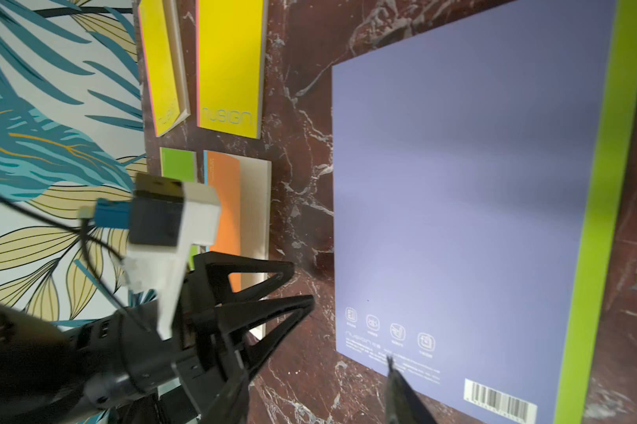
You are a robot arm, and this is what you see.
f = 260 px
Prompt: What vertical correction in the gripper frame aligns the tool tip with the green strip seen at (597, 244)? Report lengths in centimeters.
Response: 2.8 centimeters up

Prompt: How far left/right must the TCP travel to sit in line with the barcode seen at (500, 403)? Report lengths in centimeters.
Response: 11.2 centimeters right

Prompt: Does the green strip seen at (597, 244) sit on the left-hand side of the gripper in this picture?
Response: no

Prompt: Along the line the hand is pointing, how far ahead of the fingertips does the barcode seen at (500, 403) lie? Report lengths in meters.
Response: approx. 0.039 meters

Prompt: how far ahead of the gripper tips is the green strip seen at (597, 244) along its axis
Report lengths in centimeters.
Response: approx. 4.5 centimeters

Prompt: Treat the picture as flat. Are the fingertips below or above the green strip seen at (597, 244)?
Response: below

